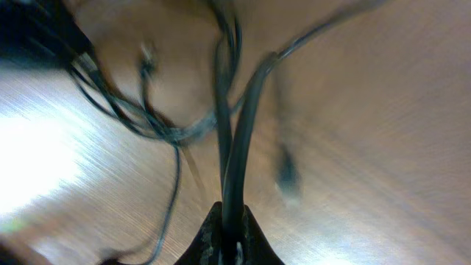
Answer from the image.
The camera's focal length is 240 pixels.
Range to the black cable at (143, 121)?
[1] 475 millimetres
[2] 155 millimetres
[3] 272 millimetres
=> 3
